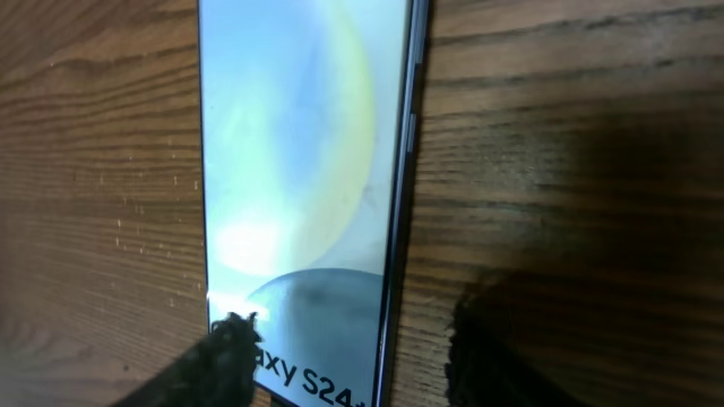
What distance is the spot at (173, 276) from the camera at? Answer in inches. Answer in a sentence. The depth of the spot at (173, 276) is 6.3 inches.
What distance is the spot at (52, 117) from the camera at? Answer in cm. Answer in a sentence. The depth of the spot at (52, 117) is 18.9 centimetres.
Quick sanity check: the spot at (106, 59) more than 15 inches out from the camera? No
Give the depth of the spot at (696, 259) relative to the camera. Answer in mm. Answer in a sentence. The distance between the lens and the spot at (696, 259) is 70 millimetres.
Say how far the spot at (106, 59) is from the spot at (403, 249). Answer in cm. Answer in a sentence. The 3D distance between the spot at (106, 59) and the spot at (403, 249) comes to 15.2 centimetres.
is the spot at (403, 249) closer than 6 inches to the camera Yes
